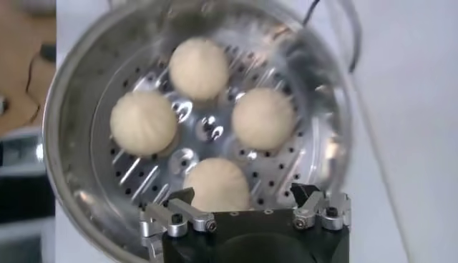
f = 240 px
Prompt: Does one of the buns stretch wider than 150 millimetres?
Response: no

